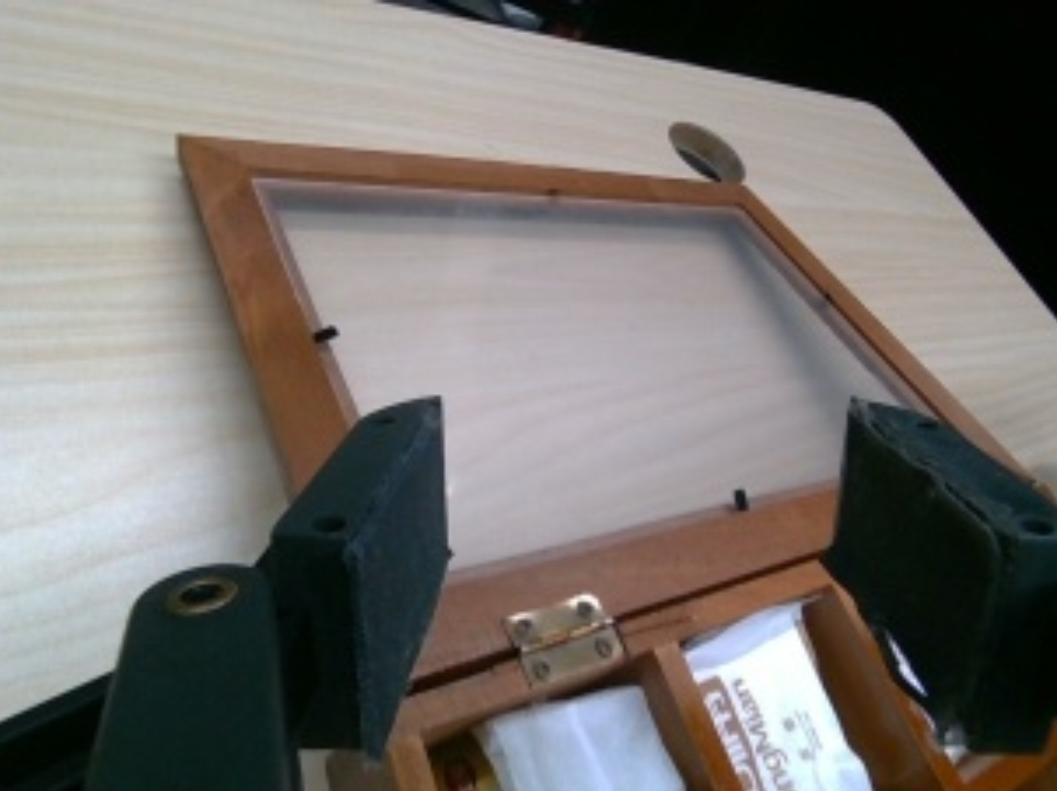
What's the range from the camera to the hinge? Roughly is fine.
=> 0.16 metres from the camera.
